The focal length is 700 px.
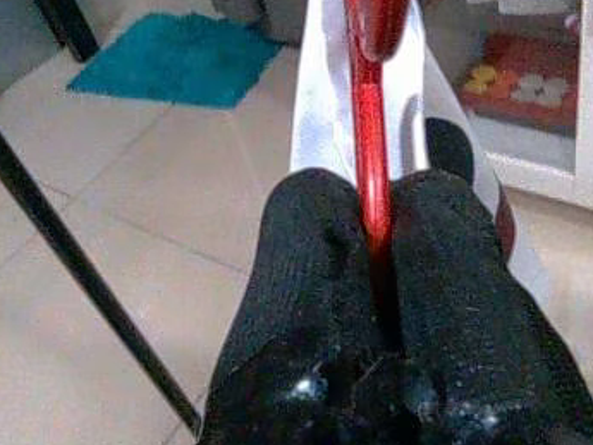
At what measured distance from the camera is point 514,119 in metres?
1.06

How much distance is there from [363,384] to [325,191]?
32mm

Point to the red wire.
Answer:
(370,122)

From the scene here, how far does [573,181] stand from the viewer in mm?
935

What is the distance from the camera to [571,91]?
3.316 feet

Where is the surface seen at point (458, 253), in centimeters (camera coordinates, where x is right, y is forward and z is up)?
(1.8, 7.5, -0.3)

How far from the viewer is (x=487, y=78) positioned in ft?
3.53

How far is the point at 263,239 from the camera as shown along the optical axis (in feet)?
0.28

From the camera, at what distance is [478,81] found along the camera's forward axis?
1076 mm

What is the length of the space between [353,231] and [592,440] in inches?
1.37

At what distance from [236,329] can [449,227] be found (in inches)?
1.06

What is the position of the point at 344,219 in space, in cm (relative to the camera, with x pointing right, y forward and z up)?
(0.6, 8.6, 0.1)

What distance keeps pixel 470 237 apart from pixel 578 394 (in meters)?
0.02

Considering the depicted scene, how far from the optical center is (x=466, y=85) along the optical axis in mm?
1075

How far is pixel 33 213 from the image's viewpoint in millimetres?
593
